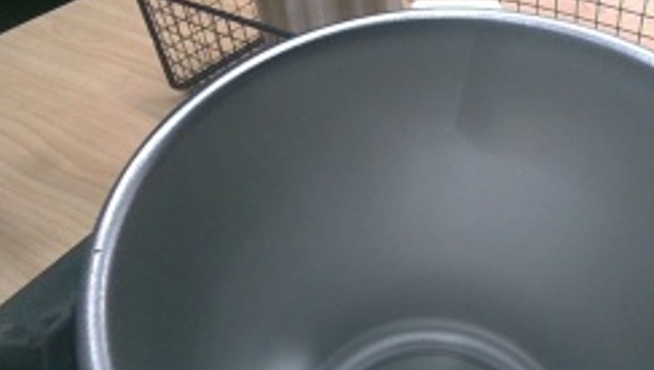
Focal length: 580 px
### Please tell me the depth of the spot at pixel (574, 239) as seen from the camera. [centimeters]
Approximately 9.6 centimeters.

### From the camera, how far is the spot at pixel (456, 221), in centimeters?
About 10.7 centimeters from the camera.

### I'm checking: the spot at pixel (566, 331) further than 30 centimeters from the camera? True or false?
False

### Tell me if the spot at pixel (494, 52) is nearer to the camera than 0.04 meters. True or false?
False

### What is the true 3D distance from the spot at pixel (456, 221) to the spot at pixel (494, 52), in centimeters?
About 3.2 centimeters, straight-line.

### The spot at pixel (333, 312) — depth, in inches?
Approximately 4.4 inches.

